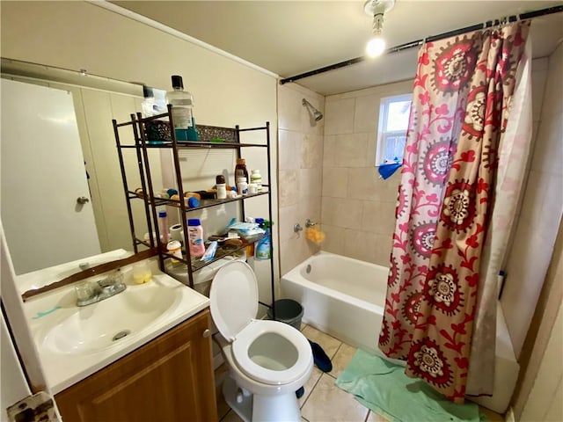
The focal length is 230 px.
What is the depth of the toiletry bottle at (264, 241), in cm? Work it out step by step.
Edges: (262, 218), (262, 259)
Physical size ≈ 30.9 cm
Size in the image = 259 − 218 = 41 px
Distance = focal length × physical size / size in the image = 230 × 30.9 / 41 = 173.3 cm
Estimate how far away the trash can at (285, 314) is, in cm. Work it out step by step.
Edges: (267, 310), (301, 322)
Physical size ≈ 31.8 cm
Size in the image = √((301 − 267)² + (322 − 310)²) = 36 px
Distance = focal length × physical size / size in the image = 230 × 31.8 / 36 = 203.2 cm
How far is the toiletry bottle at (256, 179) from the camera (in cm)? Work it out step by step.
Edges: (254, 169), (256, 192)
Physical size ≈ 15.2 cm
Size in the image = √((256 − 254)² + (192 − 169)²) = 23 px
Distance = focal length × physical size / size in the image = 230 × 15.2 / 23 = 152.0 cm
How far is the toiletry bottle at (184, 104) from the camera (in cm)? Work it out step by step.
Edges: (175, 75), (186, 141)
Physical size ≈ 32.0 cm
Size in the image = √((186 − 175)² + (141 − 75)²) = 67 px
Distance = focal length × physical size / size in the image = 230 × 32.0 / 67 = 109.9 cm
